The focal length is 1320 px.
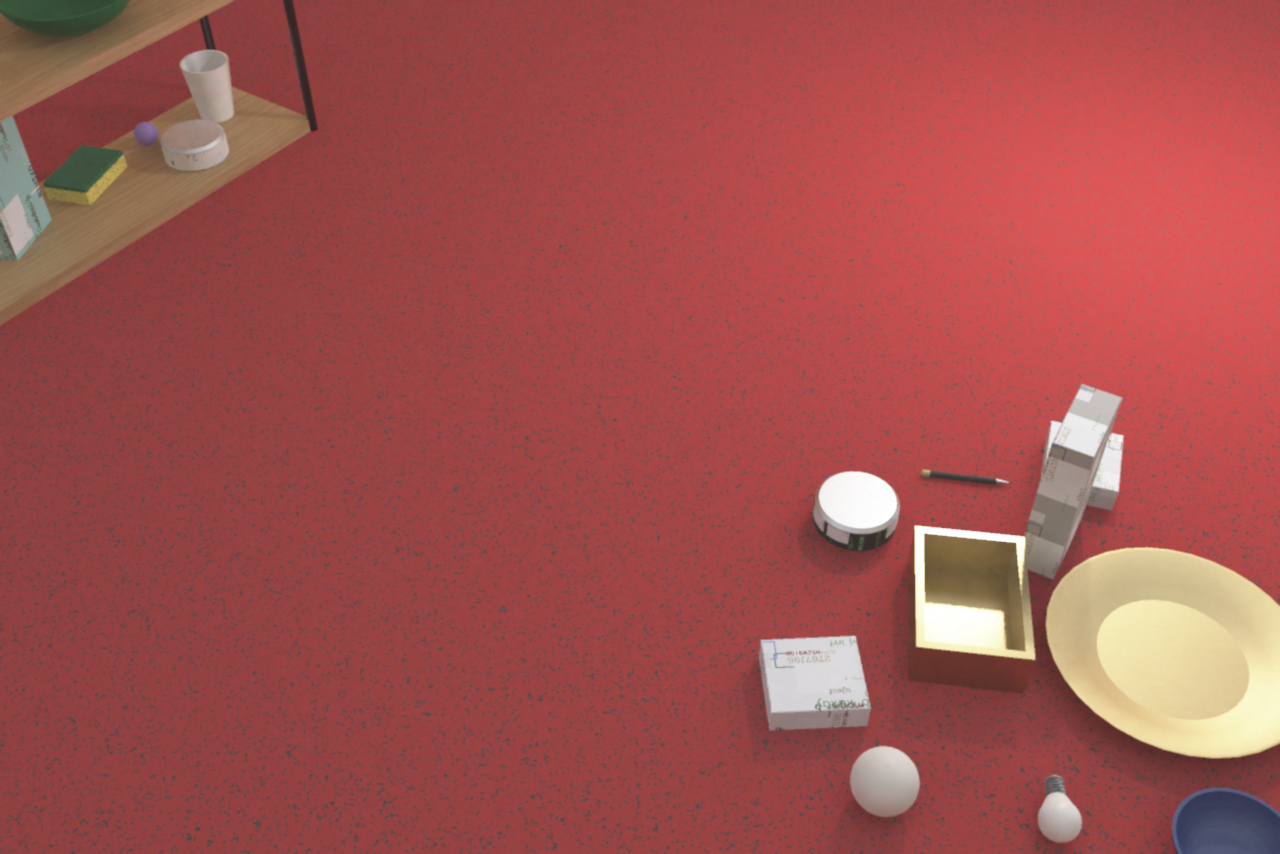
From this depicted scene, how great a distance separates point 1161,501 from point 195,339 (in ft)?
3.604

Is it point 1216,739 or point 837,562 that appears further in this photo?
point 837,562

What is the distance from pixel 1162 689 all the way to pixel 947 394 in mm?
420

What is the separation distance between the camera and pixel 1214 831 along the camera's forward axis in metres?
1.095

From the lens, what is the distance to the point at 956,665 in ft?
3.884

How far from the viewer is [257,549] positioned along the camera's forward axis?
132.6cm

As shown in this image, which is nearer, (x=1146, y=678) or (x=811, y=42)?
(x=1146, y=678)

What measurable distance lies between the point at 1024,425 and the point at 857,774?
52.2cm

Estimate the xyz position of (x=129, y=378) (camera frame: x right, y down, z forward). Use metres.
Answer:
(-0.584, -0.056, 1.512)

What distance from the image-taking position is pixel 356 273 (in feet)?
5.423

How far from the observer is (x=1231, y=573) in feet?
4.167

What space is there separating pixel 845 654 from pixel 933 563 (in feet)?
0.530

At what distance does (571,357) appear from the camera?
5.040 feet

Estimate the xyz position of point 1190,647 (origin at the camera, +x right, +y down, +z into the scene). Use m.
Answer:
(0.513, 0.205, 1.230)

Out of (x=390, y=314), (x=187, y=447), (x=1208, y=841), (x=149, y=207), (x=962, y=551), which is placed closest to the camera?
(x=1208, y=841)

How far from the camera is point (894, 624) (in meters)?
1.255

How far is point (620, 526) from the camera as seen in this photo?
134.6cm
